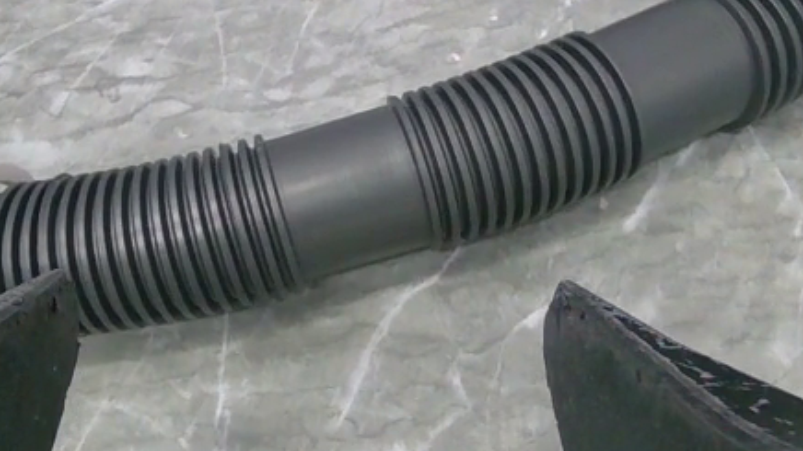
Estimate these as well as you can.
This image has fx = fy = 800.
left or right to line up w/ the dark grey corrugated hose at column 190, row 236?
Left.
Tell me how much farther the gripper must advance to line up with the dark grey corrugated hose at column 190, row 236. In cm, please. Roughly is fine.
Around 4 cm.
